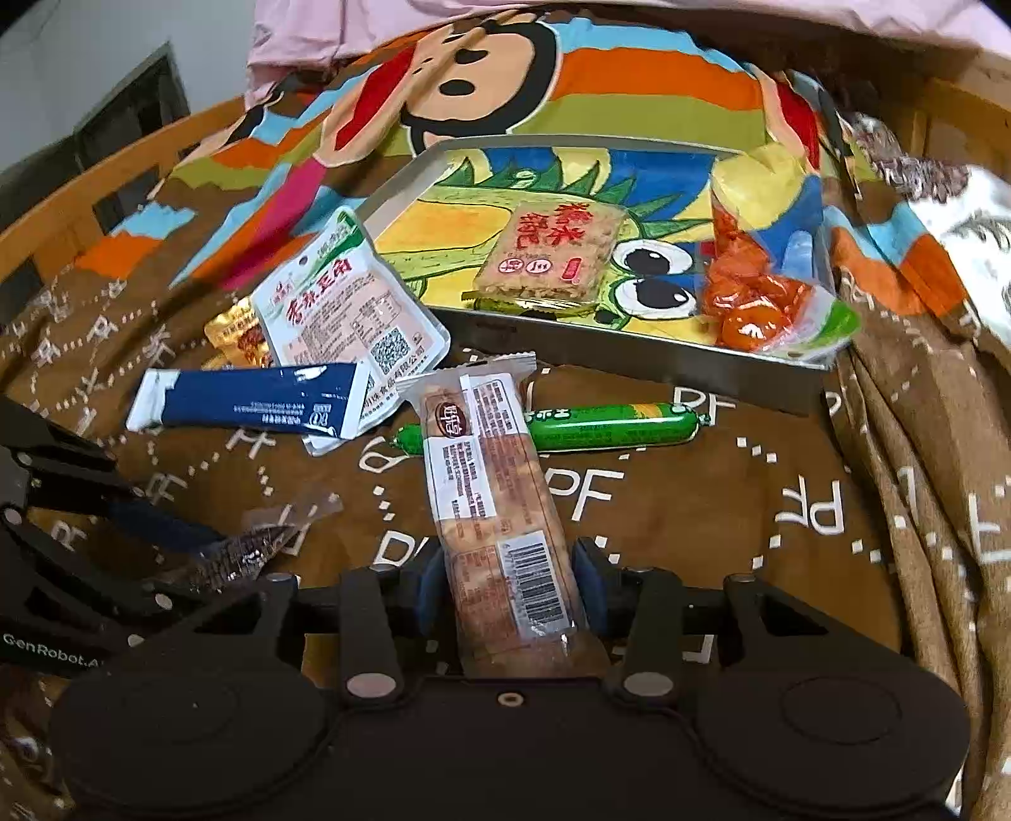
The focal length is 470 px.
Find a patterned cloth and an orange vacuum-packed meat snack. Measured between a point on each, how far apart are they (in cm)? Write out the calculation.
Patterned cloth: pixel (872, 508), depth ≈ 13.8 cm
Orange vacuum-packed meat snack: pixel (521, 619), depth ≈ 11.0 cm
Difference across the image ≈ 13.4 cm
Depth difference = 13.8 - 11.0 = 2.8 cm
Total distance = sqrt(difference across the image^2 + depth difference^2) = sqrt(13.4^2 + 2.8^2) = 13.7 cm
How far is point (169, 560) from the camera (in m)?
0.175
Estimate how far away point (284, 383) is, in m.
0.240
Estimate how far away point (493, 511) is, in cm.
13.0
